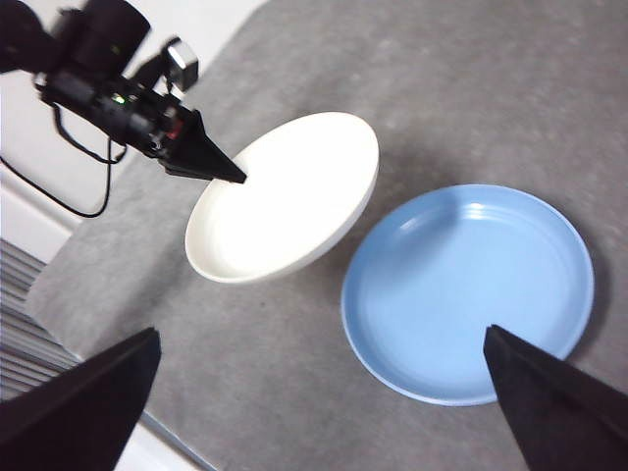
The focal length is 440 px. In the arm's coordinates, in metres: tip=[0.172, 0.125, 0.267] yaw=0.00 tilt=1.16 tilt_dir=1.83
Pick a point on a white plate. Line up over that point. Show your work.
White plate: pixel (286, 197)
Where the gripper would land: below the image
Offset right in the image ≈ -0.125 m
Offset up in the image ≈ 0.253 m
Image right, in the arm's axes = (cos(yaw), sin(yaw)) = (cos(0.00), sin(0.00)) = (1.000, 0.000)
Image up, in the arm's axes = (-sin(yaw), cos(yaw)) = (0.000, 1.000)
Move = offset right * image right + offset up * image up = -0.125 * (1.000, 0.000) + 0.253 * (0.000, 1.000) = (-0.125, 0.253) m
New position = tip + move = (0.172, 0.125) + (-0.125, 0.253) = (0.047, 0.378) m
Distance to move = sqrt((-0.125)^2 + 0.253^2) = 0.282 m
Lined up before moving (within 0.02 m)? 0.282 >= 0.02, so no
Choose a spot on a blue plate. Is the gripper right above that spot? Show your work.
Blue plate: pixel (470, 289)
Where the gripper would land: below the image
Offset right in the image ≈ 0.009 m
Offset up in the image ≈ 0.155 m
Image right, in the arm's axes = (cos(yaw), sin(yaw)) = (cos(0.00), sin(0.00)) = (1.000, 0.000)
Image up, in the arm's axes = (-sin(yaw), cos(yaw)) = (0.000, 1.000)
Move = offset right * image right + offset up * image up = 0.009 * (1.000, 0.000) + 0.155 * (0.000, 1.000) = (0.009, 0.155) m
New position = tip + move = (0.172, 0.125) + (0.009, 0.155) = (0.181, 0.280) m
Distance to move = sqrt(0.009^2 + 0.155^2) = 0.155 m
Lined up (within 0.02 m)? 0.155 >= 0.02, so no
